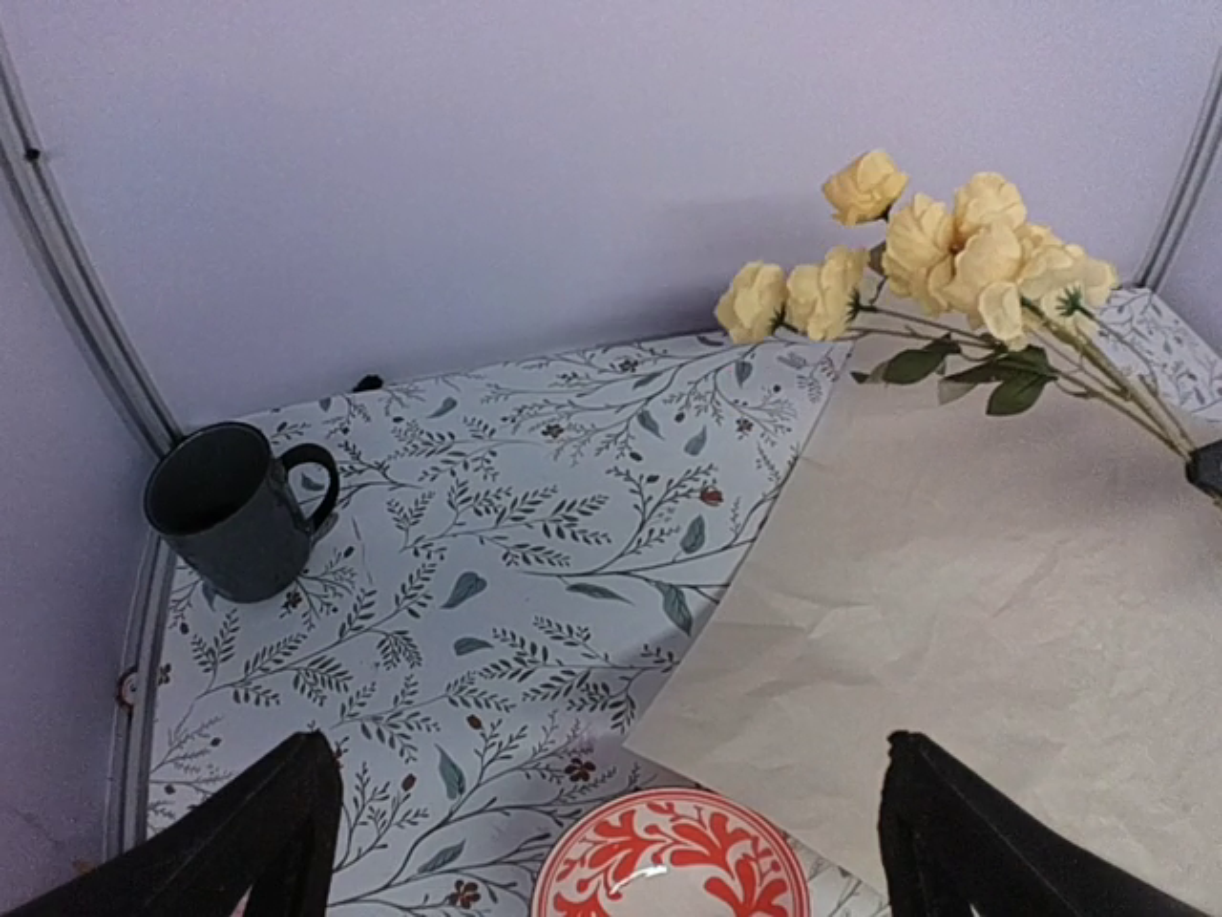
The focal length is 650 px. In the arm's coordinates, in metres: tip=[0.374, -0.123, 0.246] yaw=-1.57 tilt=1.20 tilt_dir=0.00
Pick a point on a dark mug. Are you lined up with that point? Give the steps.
Dark mug: pixel (218, 497)
Where the gripper would land if lowered vertically: (611, 890)
Gap right in the picture ≈ -0.261 m
Gap up in the picture ≈ 0.213 m
Picture right, in the arm's axes = (cos(yaw), sin(yaw)) = (cos(-1.57), sin(-1.57)) = (0.001, -1.000)
Picture up, in the arm's axes = (-sin(yaw), cos(yaw)) = (1.000, 0.001)
Move = gap right * picture right + gap up * picture up = -0.261 * (0.001, -1.000) + 0.213 * (1.000, 0.001) = (0.213, 0.261) m
Target = tip + move = (0.374, -0.123) + (0.213, 0.261) = (0.587, 0.138) m
Distance to move = sqrt(0.213^2 + 0.261^2) = 0.337 m
Lined up (within 0.02 m)? 0.337 >= 0.02, so no
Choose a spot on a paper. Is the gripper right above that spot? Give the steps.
Paper: pixel (986, 583)
Where the gripper would land if lowered vertically: (611, 890)
Gap right in the picture ≈ 0.249 m
Gap up in the picture ≈ 0.167 m
Picture right, in the arm's axes = (cos(yaw), sin(yaw)) = (cos(-1.57), sin(-1.57)) = (0.001, -1.000)
Picture up, in the arm's axes = (-sin(yaw), cos(yaw)) = (1.000, 0.001)
Move = gap right * picture right + gap up * picture up = 0.249 * (0.001, -1.000) + 0.167 * (1.000, 0.001) = (0.167, -0.249) m
Target = tip + move = (0.374, -0.123) + (0.167, -0.249) = (0.541, -0.372) m
Distance to move = sqrt(0.167^2 + (-0.249)^2) = 0.300 m
Lined up (within 0.02 m)? 0.300 >= 0.02, so no
